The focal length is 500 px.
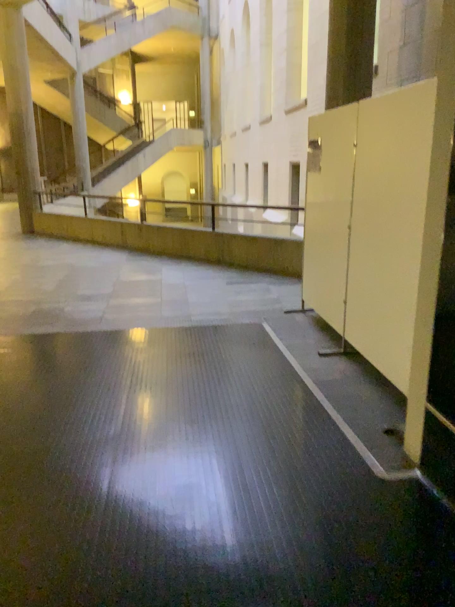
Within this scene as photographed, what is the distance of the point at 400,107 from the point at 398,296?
1125 mm

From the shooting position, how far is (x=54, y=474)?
2.28m

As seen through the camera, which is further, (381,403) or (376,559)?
(381,403)

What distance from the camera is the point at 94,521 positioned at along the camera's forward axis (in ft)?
6.38

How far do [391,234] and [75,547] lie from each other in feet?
8.11

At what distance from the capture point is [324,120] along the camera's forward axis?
439 centimetres

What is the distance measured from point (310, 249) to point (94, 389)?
2494 millimetres

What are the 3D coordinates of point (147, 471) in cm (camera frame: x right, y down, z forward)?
(-36, 80, 229)

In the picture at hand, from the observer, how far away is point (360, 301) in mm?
3730

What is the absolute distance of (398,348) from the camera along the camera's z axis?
316cm

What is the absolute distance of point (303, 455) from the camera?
2416 millimetres

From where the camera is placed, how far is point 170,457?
7.92ft

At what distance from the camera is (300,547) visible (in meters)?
1.78

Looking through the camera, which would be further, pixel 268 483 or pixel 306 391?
pixel 306 391

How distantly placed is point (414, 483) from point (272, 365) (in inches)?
64.3

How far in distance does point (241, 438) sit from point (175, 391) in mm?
755

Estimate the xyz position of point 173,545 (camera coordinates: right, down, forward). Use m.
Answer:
(-0.19, 0.89, 1.81)

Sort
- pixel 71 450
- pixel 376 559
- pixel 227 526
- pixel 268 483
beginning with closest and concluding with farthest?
pixel 376 559, pixel 227 526, pixel 268 483, pixel 71 450

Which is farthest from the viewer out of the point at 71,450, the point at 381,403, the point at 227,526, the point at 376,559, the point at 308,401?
the point at 381,403

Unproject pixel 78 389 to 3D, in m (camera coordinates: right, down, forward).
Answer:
(-0.95, 0.59, 3.23)

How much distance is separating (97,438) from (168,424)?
386 mm

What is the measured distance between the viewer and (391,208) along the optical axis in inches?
124

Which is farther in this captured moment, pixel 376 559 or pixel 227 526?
pixel 227 526
